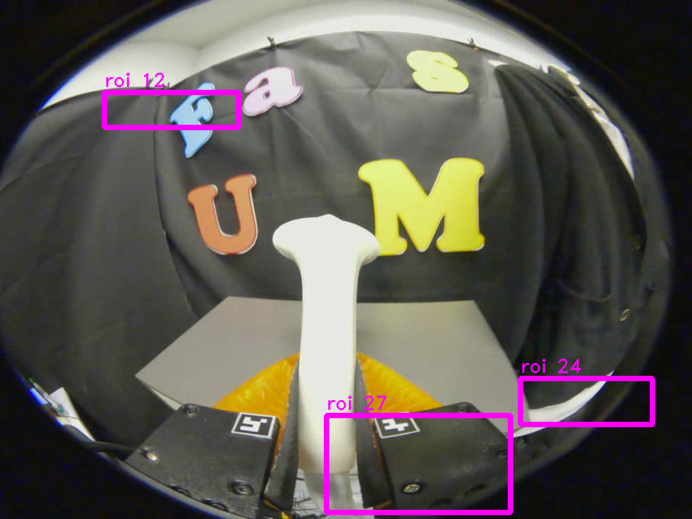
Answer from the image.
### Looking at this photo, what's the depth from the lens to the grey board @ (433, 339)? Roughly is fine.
305 mm.

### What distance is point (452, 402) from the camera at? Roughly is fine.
187 mm.

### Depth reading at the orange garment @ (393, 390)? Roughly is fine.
93 mm.

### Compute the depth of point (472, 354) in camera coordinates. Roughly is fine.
257 mm.

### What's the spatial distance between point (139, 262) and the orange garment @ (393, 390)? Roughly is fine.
883 mm.

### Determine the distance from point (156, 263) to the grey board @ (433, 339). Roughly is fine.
895 mm.

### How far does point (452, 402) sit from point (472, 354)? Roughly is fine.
94 mm.

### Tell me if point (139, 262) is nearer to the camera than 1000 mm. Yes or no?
Yes.

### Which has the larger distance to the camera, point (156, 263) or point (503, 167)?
Point (156, 263).

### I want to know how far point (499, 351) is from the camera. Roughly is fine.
246 mm.

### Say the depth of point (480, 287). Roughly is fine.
677 mm.

